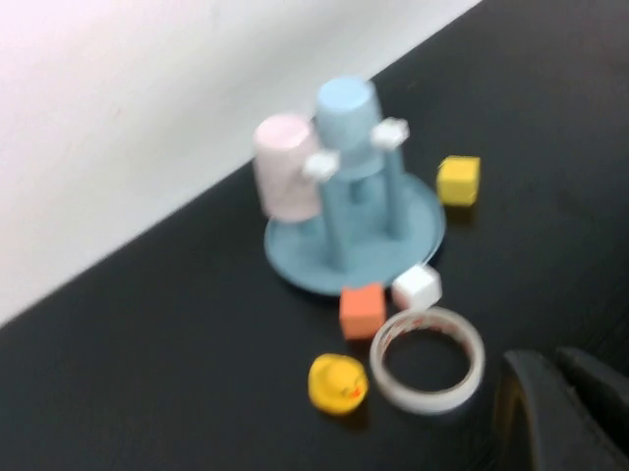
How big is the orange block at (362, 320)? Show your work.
Real size ~ 4.7 cm
Edge pixels: (362, 287), (362, 339)
Apparent size = 339 - 287 = 52 px
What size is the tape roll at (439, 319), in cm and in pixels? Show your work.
Real size ~ 9.4 cm
Edge pixels: (370, 361), (485, 361)
Apparent size = 485 - 370 = 115 px
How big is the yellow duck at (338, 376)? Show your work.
Real size ~ 4.9 cm
Edge pixels: (333, 414), (342, 355)
Apparent size = sqrt((342 - 333)**2 + (414 - 355)**2) = 60 px
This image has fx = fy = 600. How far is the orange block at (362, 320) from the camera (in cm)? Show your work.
Distance = focal length * real size / apparent size = 600 * 4.7 / 52 = 54.2 cm
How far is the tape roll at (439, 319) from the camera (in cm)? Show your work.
Distance = focal length * real size / apparent size = 600 * 9.4 / 115 = 49.0 cm
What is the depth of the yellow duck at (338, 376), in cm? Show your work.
Distance = focal length * real size / apparent size = 600 * 4.9 / 60 = 49.0 cm
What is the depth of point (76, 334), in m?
0.60
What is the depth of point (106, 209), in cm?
66.7
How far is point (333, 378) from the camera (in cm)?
49.3
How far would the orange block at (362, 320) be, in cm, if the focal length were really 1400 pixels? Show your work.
Distance = focal length * real size / apparent size = 1400 * 4.7 / 52 = 126.5 cm
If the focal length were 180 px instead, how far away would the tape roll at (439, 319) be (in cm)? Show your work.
Distance = focal length * real size / apparent size = 180 * 9.4 / 115 = 14.7 cm
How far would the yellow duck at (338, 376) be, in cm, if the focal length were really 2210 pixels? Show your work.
Distance = focal length * real size / apparent size = 2210 * 4.9 / 60 = 180.5 cm
